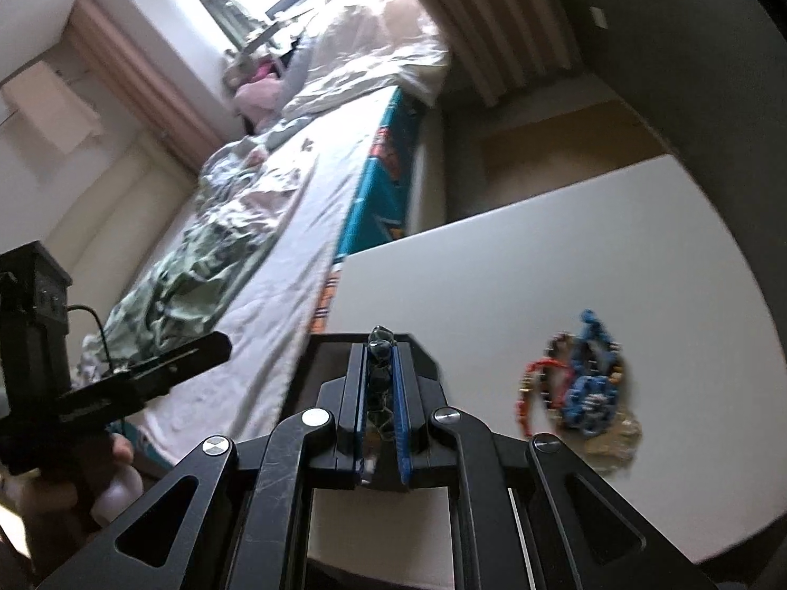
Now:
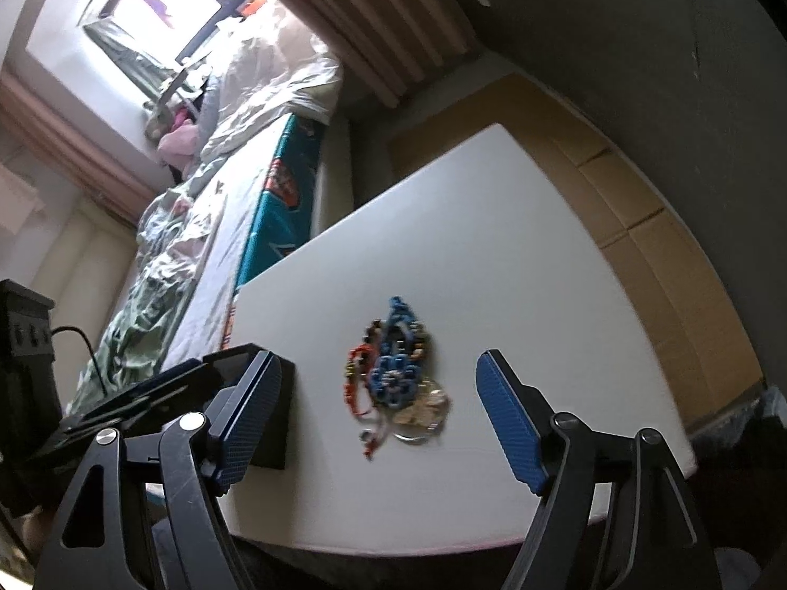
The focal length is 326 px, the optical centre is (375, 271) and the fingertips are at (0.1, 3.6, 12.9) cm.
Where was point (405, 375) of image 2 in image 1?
[608, 401]
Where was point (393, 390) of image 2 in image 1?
[594, 415]
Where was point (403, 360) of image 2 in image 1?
[605, 383]
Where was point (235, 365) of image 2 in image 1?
[341, 351]
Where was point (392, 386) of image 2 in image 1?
[595, 411]
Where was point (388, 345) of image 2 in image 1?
[580, 364]
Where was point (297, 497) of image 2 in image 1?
[421, 531]
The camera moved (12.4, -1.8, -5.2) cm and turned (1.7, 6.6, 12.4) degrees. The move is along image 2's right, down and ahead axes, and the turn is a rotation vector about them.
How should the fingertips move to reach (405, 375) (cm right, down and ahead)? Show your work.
Same point in image 1: (608, 401)
Lens distortion: too large to triangulate
Depth ≈ 22.4 cm
Right of the camera ≈ 2.1 cm
Down from the camera ≈ 7.4 cm
From the fingertips = (right, down, depth) - fingertips = (2.1, 7.4, 22.4) - (0.1, 3.6, 12.9) = (2.0, 3.8, 9.5) cm
Between the fingers? no
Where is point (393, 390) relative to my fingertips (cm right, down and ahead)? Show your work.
Same point in image 1: (594, 415)
Lens distortion: too large to triangulate
Depth ≈ 22.2 cm
Right of the camera ≈ 1.3 cm
Down from the camera ≈ 8.5 cm
From the fingertips = (right, down, depth) - fingertips = (1.3, 8.5, 22.2) - (0.1, 3.6, 12.9) = (1.2, 4.9, 9.3) cm
Between the fingers? no
